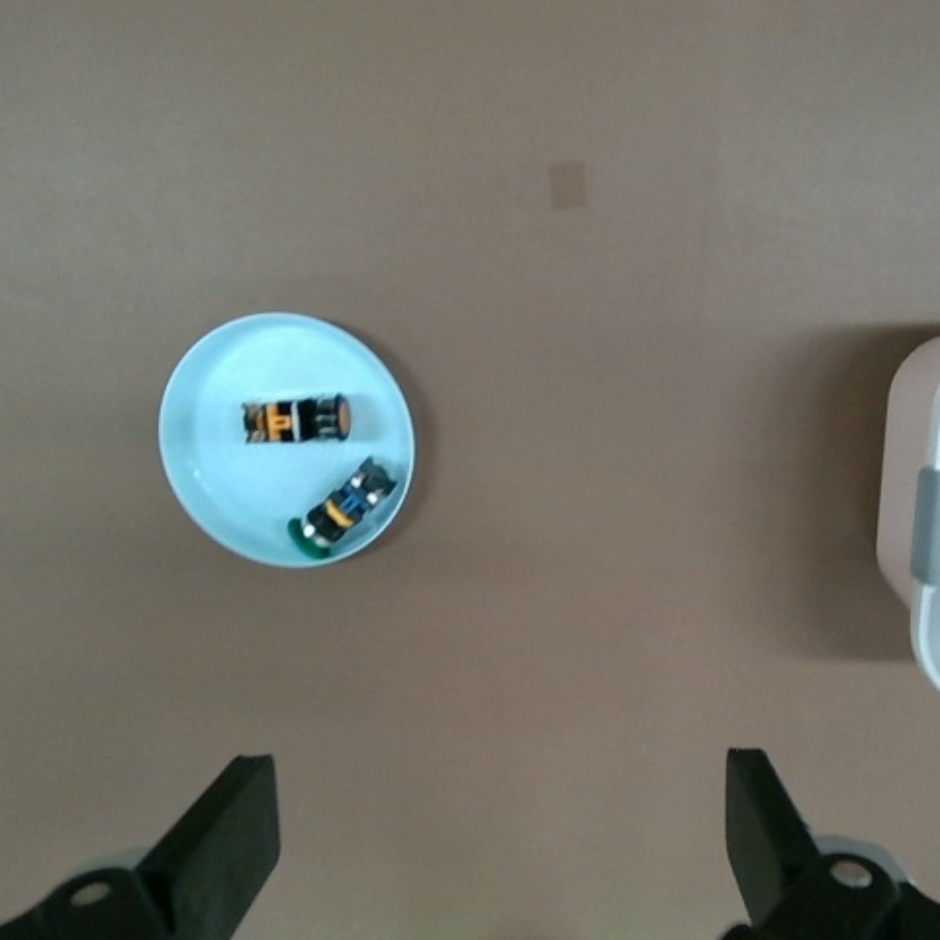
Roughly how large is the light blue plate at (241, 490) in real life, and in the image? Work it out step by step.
True size ~ 18.8 cm
Edge pixels: (159, 440), (414, 440)
Size in the image = 414 - 159 = 255 px
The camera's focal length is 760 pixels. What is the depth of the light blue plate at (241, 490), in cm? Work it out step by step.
Distance = focal length * true size / size in the image = 760 * 18.8 / 255 = 56.0 cm
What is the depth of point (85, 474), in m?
0.576
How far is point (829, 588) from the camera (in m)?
0.575
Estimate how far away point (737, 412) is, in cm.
54.7
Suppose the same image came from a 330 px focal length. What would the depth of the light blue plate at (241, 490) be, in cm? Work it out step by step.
Distance = focal length * true size / size in the image = 330 * 18.8 / 255 = 24.3 cm
